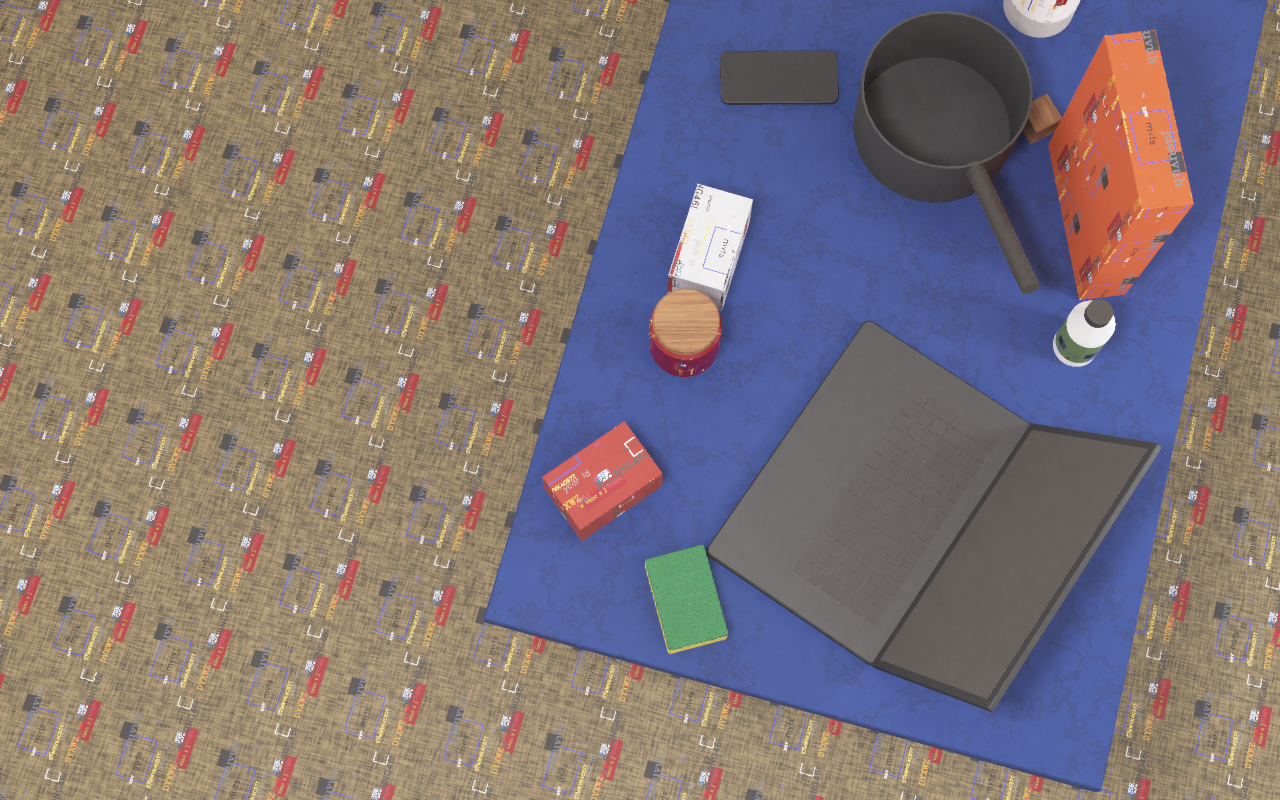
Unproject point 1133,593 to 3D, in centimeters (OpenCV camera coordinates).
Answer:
(56.5, 22.1, 219.6)

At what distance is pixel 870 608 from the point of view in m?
2.178

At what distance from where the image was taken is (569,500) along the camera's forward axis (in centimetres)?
215.8

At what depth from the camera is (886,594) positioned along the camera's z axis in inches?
85.95

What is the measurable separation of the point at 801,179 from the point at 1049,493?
496mm

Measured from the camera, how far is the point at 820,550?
7.208 ft

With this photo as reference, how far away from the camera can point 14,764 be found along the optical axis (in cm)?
279.4

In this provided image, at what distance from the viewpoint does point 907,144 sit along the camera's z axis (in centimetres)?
234.0

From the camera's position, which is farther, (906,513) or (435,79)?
(435,79)

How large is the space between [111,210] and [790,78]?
1.221 metres

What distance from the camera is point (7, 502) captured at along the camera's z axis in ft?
9.511

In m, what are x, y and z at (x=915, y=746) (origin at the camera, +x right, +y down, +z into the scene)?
(0.402, 0.506, 2.802)

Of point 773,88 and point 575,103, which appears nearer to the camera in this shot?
point 773,88

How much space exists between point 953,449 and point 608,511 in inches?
16.19

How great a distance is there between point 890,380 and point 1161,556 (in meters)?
0.834

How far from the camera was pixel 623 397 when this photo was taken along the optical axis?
7.408ft
